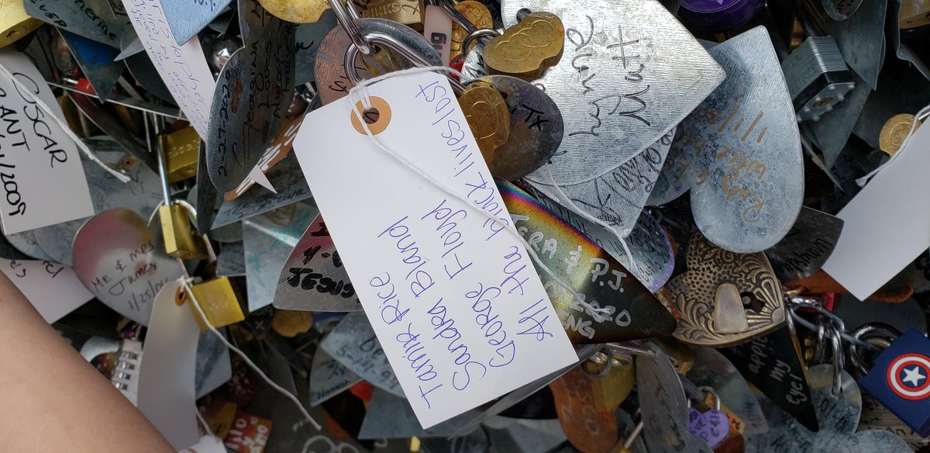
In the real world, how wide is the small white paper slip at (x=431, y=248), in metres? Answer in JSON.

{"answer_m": 0.057}

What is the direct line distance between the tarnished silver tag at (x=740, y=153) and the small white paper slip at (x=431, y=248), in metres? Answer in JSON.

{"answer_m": 0.118}

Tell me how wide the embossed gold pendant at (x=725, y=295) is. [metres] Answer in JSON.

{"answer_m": 0.048}

